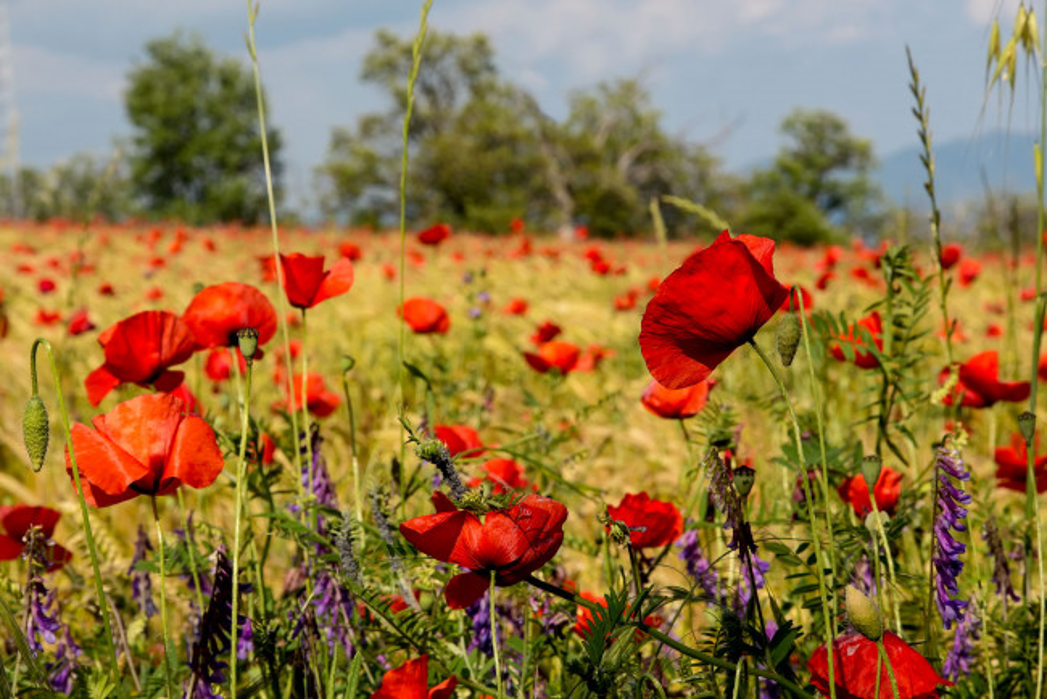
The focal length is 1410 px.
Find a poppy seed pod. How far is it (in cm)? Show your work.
Location: (36, 432)
Opposite edges: (34, 397), (37, 472)
Size in pixels = √((37 − 34)² + (472 − 397)²) = 75 px
Real size ≈ 2.9 cm
Distance = focal length × real size / size in pixels = 1410 × 2.9 / 75 = 54.5 cm
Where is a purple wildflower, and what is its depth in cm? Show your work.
Location: (944, 533)
Opposite edges: (947, 627), (951, 450)
Size in pixels = √((951 − 947)² + (627 − 450)²) = 177 px
Real size ≈ 8.0 cm
Distance = focal length × real size / size in pixels = 1410 × 8.0 / 177 = 63.7 cm
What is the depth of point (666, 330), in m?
0.539
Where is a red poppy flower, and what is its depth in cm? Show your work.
Location: (488, 543)
Opposite edges: (416, 548), (562, 533)
Size in pixels = √((562 − 416)² + (548 − 533)²) = 147 px
Real size ≈ 5.4 cm
Distance = focal length × real size / size in pixels = 1410 × 5.4 / 147 = 51.8 cm
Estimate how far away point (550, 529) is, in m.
0.526
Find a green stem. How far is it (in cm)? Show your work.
Location: (811, 508)
Opposite edges: (753, 340), (833, 698)
Size in pixels = √((833 − 753)² + (698 − 340)²) = 367 px
Real size ≈ 13.5 cm
Distance = focal length × real size / size in pixels = 1410 × 13.5 / 367 = 51.9 cm
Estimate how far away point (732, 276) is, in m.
0.522
